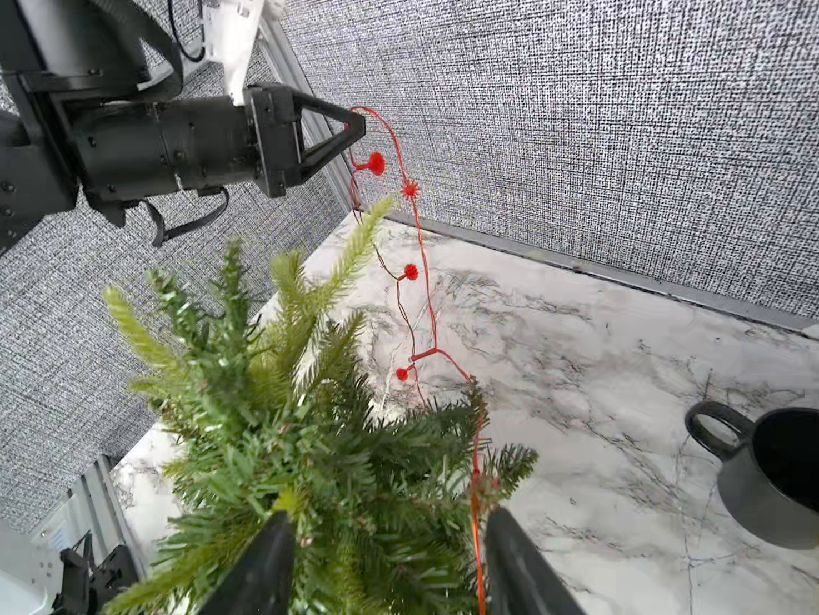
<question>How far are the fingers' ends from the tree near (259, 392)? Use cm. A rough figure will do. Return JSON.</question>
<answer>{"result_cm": 11}</answer>
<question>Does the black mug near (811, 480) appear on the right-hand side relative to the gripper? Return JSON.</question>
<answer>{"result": true}</answer>
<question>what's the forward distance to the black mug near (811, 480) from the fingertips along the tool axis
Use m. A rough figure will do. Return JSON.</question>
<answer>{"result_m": 0.17}</answer>
